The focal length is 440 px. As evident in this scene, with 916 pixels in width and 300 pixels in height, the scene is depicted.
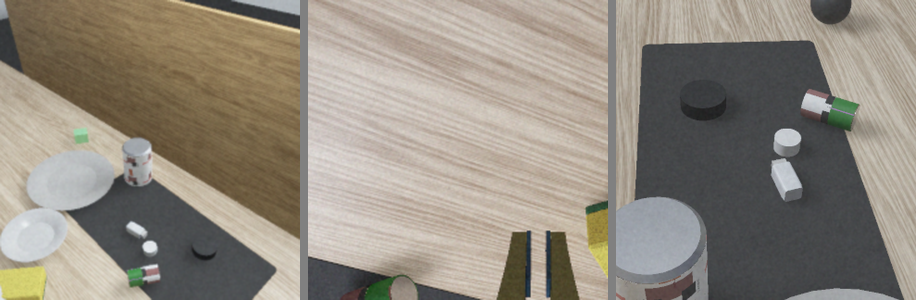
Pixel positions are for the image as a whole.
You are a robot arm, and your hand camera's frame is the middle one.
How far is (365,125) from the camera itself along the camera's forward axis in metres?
0.263

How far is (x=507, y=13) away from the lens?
204 mm

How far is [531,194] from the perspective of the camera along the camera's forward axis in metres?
0.285

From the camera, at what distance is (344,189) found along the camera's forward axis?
1.003 ft

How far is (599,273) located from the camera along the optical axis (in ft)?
1.117

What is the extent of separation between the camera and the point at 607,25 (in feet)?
0.653

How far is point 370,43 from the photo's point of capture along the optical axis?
22.6cm

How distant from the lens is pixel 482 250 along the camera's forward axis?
33.7 centimetres
